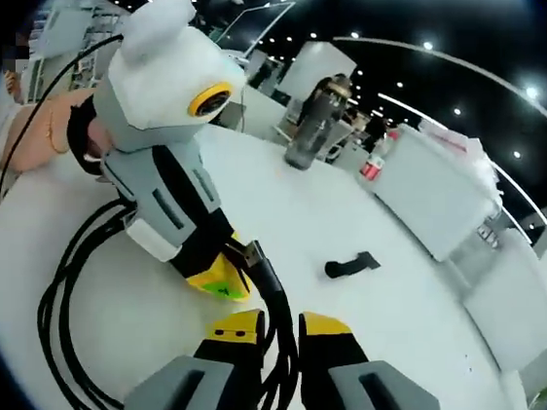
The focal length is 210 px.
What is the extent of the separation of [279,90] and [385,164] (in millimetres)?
5118

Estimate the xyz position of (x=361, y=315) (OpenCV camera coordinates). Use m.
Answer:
(0.094, 0.119, 0.185)

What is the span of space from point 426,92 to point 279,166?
482.9cm

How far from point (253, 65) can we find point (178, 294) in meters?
6.044

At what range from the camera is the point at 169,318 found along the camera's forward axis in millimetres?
108

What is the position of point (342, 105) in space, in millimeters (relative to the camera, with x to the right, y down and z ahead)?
(152, -228, 411)

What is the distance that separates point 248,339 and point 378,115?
5.774 metres

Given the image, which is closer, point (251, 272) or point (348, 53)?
point (251, 272)

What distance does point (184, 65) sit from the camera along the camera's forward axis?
0.231 ft

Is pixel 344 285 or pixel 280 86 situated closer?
pixel 344 285

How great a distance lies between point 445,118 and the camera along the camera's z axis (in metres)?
3.202

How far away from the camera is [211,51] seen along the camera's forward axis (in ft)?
0.246

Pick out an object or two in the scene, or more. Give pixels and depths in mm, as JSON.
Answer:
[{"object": "Velcro strap", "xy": [352, 266], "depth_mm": 250}, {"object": "bottle", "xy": [316, 126], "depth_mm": 434}, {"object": "white desktop", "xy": [160, 315], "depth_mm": 107}]

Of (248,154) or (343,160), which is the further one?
(343,160)

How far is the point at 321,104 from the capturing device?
16.21 inches

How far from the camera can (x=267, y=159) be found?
0.440 metres

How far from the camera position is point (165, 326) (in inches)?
4.03

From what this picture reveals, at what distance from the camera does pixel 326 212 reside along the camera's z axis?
1.168 ft
